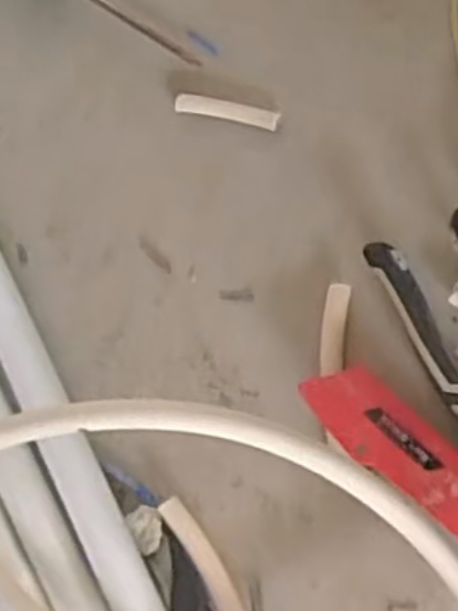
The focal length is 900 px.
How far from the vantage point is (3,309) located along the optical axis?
45.3 centimetres

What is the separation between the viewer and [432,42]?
1.535 feet

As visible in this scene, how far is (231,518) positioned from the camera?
42.3cm

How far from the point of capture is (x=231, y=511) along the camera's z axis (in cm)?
42.4

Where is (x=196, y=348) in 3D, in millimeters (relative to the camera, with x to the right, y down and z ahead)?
(-15, 20, 446)

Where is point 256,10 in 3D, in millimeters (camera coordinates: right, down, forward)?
(15, -162, 484)

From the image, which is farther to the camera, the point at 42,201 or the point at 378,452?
the point at 42,201

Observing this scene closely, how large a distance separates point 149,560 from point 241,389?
8.5cm

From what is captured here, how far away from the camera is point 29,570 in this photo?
1.342ft

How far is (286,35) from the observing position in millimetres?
478

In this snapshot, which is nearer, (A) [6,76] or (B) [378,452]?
(B) [378,452]

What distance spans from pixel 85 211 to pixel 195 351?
0.092 metres

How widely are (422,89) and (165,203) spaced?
148 millimetres

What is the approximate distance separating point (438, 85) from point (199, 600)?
0.919 ft

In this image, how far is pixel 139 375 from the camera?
449 mm

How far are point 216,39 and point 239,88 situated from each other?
0.106ft

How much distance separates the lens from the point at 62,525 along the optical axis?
42.1 cm

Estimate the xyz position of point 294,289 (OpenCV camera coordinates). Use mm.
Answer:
(33, -8, 446)

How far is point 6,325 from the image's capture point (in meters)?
0.450

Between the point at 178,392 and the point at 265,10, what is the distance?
0.692ft

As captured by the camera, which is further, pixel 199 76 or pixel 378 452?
pixel 199 76
